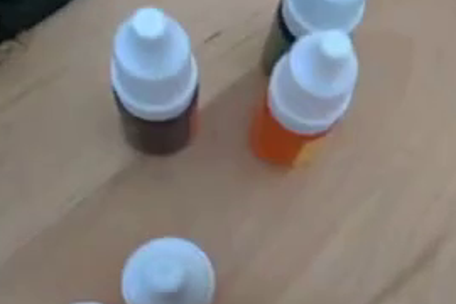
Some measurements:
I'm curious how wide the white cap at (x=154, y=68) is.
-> 1.6 cm.
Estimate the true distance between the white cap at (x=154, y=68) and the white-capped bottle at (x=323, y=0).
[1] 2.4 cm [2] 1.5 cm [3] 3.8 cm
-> 3
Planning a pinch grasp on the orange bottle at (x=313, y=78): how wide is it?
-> 1.7 cm.
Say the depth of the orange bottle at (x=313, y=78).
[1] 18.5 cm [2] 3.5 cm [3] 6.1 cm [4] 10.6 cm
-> 4
